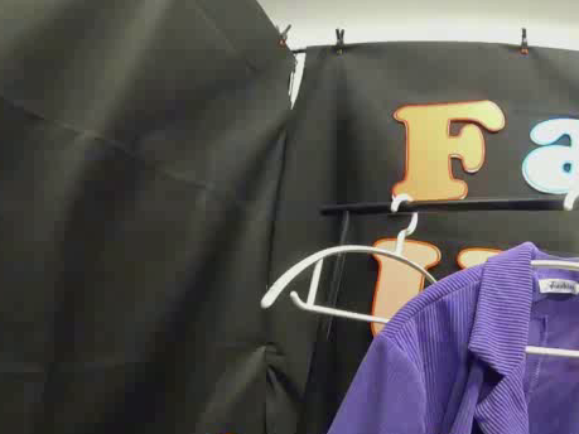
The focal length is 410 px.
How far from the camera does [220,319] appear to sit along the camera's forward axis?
83.0 cm

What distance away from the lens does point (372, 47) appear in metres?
1.128

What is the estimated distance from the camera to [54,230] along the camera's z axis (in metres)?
0.497

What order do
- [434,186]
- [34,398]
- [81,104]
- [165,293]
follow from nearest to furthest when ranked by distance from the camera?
[34,398] → [81,104] → [165,293] → [434,186]

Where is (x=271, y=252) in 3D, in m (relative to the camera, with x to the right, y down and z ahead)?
(-0.046, 0.103, 1.024)

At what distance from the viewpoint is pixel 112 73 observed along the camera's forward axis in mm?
580

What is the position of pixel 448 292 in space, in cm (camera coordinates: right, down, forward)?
(13.5, 7.1, 31.8)

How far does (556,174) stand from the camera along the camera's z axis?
738 mm

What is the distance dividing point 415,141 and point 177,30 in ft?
2.006

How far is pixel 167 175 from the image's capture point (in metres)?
0.714

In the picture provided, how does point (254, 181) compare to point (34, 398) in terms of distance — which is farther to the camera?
point (254, 181)

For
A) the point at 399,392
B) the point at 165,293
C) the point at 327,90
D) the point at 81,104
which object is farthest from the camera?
the point at 327,90

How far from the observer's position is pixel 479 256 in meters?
0.759

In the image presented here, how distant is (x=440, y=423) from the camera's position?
0.286m

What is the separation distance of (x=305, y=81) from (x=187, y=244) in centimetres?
72.7

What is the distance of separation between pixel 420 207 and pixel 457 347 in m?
0.242

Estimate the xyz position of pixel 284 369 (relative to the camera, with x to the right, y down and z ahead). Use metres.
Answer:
(-0.020, 0.404, 0.889)

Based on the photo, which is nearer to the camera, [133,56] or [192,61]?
[133,56]

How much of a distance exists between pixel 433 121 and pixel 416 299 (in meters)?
0.733

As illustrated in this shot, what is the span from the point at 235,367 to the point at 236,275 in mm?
239

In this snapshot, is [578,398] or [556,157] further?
[556,157]

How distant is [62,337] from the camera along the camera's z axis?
48.8cm

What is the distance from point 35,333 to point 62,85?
1.283ft
